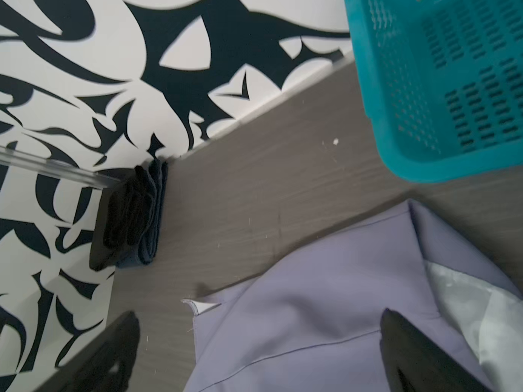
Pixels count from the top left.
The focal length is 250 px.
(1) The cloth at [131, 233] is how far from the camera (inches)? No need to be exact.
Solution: 23
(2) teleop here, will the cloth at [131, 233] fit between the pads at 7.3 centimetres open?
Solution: no
